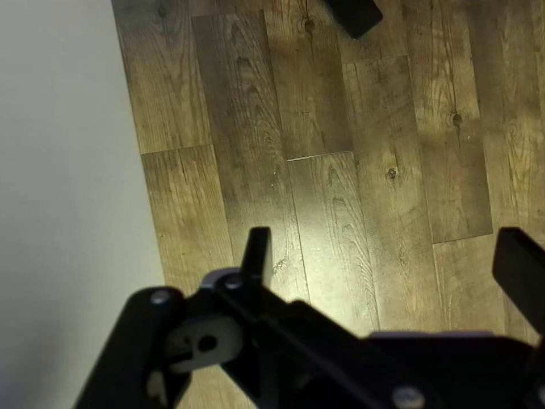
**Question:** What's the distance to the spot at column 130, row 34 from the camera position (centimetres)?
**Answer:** about 88.4 centimetres

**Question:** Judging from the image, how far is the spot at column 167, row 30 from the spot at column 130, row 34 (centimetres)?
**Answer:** about 7.3 centimetres

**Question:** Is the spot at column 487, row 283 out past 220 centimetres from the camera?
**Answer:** nope

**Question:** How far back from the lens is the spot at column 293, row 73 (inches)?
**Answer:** about 35.3 inches

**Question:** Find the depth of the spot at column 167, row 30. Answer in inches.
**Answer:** about 34.9 inches

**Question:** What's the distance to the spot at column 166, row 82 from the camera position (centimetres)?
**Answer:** about 89.3 centimetres

